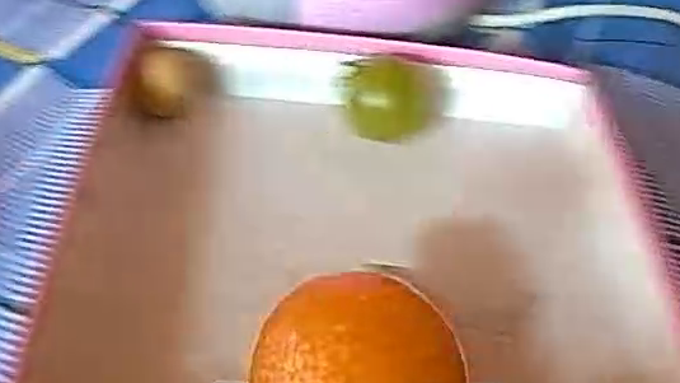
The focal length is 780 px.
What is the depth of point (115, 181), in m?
0.253
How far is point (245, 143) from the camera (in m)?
0.291
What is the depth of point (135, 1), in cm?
36.3
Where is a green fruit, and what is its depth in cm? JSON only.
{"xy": [385, 93], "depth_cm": 28.8}
